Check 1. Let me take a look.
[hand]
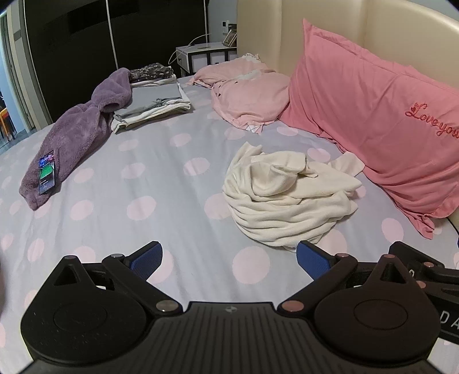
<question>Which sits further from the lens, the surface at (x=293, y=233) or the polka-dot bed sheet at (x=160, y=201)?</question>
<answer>polka-dot bed sheet at (x=160, y=201)</answer>
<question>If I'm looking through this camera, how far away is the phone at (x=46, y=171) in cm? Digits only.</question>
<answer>48.3</answer>
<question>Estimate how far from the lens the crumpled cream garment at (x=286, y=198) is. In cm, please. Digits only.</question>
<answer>40.6</answer>
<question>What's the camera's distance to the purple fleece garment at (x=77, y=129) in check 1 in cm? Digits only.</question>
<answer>57.3</answer>
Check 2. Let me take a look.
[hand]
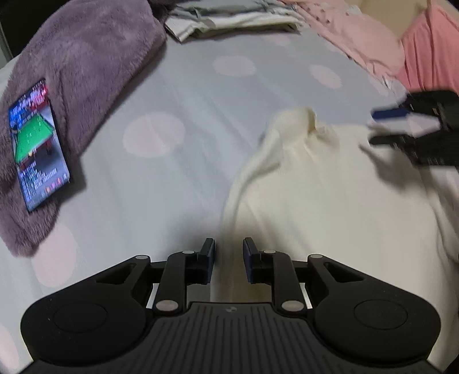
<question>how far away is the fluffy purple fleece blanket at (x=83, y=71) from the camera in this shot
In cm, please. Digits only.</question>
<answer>18.0</answer>
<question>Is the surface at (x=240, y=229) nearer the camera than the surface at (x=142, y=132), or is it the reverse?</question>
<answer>surface at (x=240, y=229)</answer>
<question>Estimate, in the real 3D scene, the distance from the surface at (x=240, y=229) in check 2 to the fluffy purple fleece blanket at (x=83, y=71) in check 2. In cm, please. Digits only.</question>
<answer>24.5</answer>
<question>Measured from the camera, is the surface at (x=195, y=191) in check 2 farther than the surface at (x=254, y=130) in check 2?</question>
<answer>no</answer>
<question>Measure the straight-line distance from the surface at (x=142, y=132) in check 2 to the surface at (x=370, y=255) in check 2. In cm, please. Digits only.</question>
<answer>27.2</answer>
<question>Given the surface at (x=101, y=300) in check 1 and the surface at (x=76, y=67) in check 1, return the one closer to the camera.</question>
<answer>surface at (x=101, y=300) in check 1</answer>
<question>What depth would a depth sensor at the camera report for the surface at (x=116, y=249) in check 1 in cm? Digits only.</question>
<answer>38.1</answer>
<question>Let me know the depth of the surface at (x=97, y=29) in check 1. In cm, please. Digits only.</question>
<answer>105.3</answer>
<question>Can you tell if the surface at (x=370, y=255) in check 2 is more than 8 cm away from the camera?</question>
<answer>yes</answer>
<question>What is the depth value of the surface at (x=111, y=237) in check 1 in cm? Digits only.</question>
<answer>39.9</answer>
